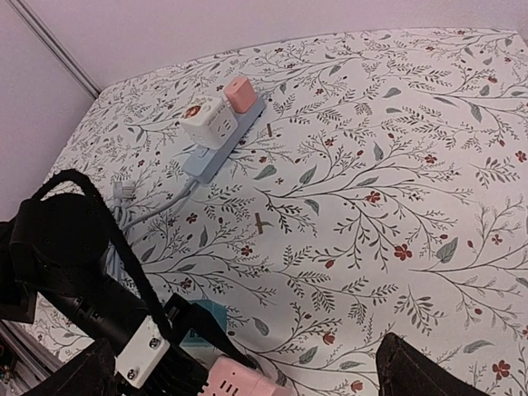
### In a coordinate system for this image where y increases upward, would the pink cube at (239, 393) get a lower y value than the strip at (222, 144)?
yes

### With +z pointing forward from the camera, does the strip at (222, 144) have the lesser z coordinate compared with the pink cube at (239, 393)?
no

